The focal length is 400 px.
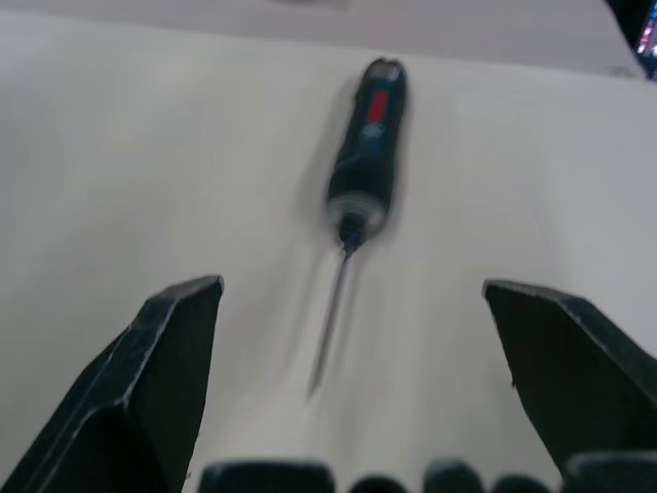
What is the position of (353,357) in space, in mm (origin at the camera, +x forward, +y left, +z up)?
(174, -10, -48)

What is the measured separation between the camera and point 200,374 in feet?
0.270

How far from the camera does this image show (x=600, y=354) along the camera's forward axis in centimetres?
6.4

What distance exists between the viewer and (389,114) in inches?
9.86

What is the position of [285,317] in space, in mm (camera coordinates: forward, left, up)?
(186, 20, -33)

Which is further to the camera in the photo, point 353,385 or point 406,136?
point 406,136

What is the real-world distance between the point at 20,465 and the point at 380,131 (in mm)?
220

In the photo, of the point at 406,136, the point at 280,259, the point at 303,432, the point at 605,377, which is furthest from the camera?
the point at 406,136

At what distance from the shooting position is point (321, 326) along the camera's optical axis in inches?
7.23

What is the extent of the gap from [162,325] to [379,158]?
0.175 metres

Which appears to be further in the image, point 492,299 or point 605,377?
point 492,299

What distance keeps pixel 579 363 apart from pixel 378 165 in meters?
0.165

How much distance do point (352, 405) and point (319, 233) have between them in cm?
9.1

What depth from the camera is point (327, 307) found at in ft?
0.623

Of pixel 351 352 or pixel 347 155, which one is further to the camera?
pixel 347 155

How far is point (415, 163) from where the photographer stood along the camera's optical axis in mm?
248

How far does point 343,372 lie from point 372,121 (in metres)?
0.150

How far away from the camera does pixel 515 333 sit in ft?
0.288

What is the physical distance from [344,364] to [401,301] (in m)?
0.041

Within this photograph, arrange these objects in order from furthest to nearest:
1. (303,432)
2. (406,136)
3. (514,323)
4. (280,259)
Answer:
(406,136)
(280,259)
(303,432)
(514,323)

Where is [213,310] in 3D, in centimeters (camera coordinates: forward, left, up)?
(9.6, 2.8, -1.5)

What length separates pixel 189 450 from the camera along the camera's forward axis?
7.4 centimetres

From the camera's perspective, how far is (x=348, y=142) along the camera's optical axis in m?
0.237
